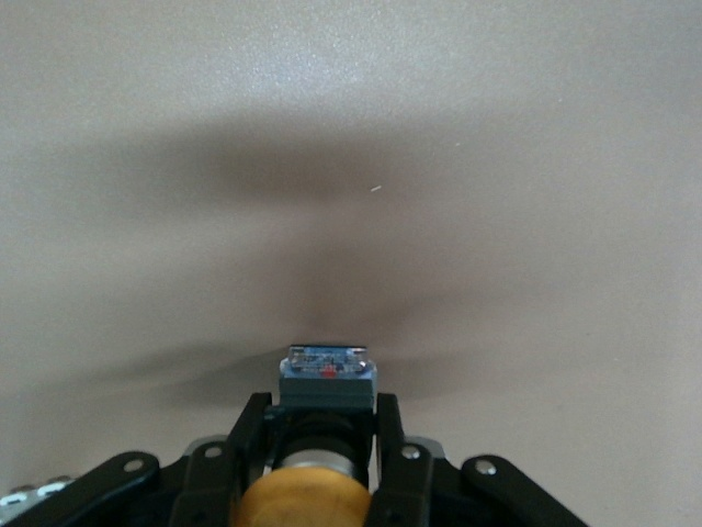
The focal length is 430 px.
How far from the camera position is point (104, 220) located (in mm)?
155

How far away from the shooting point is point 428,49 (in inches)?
5.70

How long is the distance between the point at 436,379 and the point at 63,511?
0.447 feet

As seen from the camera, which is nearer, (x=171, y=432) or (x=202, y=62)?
(x=202, y=62)

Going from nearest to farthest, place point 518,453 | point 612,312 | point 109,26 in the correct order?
point 109,26, point 612,312, point 518,453

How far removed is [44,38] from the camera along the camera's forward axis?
0.136 m

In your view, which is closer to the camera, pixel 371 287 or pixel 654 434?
pixel 371 287

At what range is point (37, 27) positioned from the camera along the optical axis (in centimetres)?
13.5

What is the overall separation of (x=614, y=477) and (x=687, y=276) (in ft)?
0.351

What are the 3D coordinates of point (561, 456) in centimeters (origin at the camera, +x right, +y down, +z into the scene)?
(10.1, 9.3, 20.4)

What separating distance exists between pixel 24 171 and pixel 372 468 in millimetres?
175

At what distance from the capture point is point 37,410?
0.580 feet

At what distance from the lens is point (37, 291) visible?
0.529 ft

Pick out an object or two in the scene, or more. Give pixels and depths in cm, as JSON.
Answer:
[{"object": "yellow button", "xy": [305, 500], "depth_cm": 10.5}]

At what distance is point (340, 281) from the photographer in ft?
0.553

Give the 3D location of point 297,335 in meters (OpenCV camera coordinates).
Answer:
(-0.023, 0.029, 0.174)

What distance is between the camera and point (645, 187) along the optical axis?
0.165 m

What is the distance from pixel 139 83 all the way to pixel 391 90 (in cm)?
8.5
